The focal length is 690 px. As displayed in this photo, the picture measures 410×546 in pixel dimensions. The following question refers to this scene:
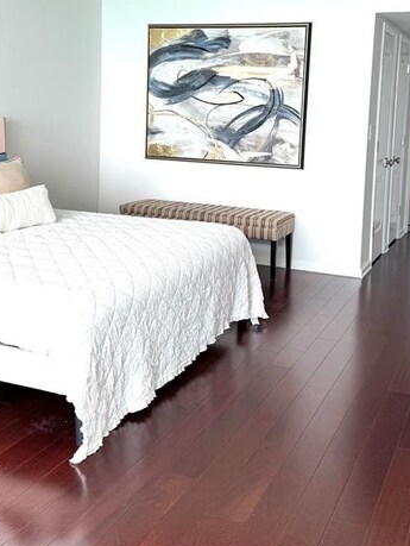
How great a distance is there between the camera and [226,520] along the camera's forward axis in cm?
243

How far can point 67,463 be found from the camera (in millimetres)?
2780

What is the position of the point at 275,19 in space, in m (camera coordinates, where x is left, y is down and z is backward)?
(-0.59, -2.12, -5.62)

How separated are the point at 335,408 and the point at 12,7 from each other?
12.4ft

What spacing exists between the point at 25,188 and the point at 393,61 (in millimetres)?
3683

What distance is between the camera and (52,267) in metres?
3.34

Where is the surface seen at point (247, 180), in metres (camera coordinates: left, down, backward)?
(-0.38, -0.82, -6.08)

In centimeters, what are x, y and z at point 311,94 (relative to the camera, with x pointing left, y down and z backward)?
(-90, -149, -568)

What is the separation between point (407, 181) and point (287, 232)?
2747mm

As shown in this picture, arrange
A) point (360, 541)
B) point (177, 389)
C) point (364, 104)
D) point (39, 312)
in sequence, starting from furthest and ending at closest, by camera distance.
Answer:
point (364, 104) → point (177, 389) → point (39, 312) → point (360, 541)

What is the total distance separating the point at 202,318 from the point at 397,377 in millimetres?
1054

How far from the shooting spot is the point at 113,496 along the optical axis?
256 cm

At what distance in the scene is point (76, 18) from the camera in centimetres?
588

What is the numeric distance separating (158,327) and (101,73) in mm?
3865

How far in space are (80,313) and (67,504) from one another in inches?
27.0

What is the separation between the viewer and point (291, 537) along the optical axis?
7.74 feet

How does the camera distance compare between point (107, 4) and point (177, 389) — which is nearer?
point (177, 389)

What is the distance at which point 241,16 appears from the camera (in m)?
5.73

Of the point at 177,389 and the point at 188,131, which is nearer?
the point at 177,389

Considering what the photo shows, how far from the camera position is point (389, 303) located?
505 cm

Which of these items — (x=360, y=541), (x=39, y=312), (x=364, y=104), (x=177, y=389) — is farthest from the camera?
(x=364, y=104)

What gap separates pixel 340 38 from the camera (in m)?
5.44

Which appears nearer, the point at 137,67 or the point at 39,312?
the point at 39,312
